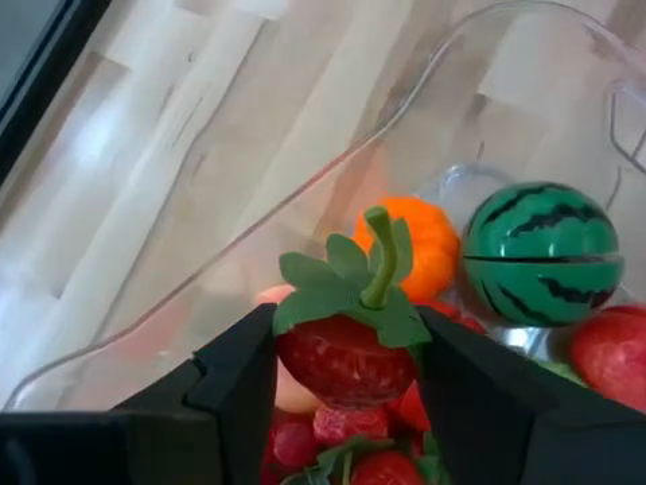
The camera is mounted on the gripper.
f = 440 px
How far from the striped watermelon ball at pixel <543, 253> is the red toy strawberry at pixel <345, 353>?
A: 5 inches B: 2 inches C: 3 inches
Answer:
A
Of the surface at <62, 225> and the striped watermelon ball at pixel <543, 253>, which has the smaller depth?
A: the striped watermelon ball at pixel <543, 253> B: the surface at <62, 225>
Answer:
A
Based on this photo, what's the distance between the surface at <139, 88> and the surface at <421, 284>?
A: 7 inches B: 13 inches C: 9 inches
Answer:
C
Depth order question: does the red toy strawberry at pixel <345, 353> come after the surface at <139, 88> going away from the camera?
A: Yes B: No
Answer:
B
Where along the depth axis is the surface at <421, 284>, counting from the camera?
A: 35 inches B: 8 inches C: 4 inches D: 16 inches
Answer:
B
